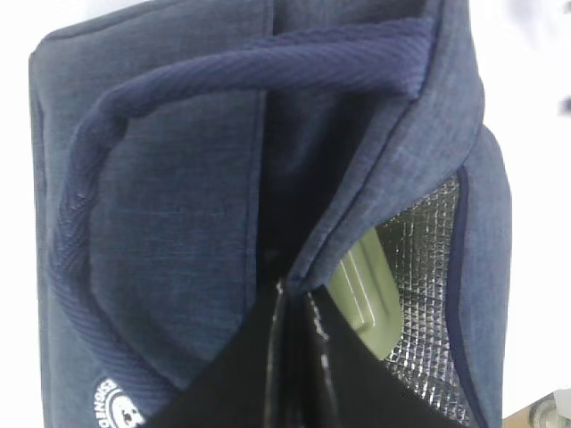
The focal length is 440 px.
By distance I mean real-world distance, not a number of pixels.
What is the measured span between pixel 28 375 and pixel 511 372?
0.323m

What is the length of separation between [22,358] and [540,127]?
0.331 m

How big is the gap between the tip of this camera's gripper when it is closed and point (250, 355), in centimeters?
3.4

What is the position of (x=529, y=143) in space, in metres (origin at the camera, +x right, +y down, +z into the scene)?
(0.164, -0.038, 0.299)

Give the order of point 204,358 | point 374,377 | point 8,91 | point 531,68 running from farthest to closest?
point 531,68 → point 8,91 → point 204,358 → point 374,377

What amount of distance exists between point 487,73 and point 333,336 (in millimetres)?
252

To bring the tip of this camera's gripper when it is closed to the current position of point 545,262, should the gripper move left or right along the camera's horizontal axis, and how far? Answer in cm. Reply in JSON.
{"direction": "right", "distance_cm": 18.8}

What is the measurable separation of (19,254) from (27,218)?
0.017 meters

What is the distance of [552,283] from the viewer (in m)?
0.332

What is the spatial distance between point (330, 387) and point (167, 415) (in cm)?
2.8

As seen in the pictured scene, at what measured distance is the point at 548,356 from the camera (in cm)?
34.4

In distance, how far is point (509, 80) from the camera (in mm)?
291

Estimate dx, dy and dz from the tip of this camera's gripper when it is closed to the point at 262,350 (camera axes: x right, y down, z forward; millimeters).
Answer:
(-7, -1, -31)

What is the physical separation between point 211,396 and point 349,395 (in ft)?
0.076

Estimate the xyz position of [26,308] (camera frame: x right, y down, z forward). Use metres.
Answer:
(-0.116, 0.049, 0.199)

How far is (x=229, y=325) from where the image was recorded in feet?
0.383

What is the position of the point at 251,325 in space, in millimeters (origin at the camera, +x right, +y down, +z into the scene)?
(-8, 28, 100)

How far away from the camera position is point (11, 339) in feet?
0.652

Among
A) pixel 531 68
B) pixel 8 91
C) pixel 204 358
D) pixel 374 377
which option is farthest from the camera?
pixel 531 68

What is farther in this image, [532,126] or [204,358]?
[532,126]

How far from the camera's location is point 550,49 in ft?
0.988

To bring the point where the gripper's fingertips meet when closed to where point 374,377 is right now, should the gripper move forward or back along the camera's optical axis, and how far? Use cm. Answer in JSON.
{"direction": "back", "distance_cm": 4.1}

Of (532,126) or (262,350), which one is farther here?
(532,126)

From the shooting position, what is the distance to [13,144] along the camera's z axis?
18.6cm

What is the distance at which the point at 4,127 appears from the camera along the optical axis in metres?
0.185

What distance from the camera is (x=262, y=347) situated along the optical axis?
9.1 centimetres
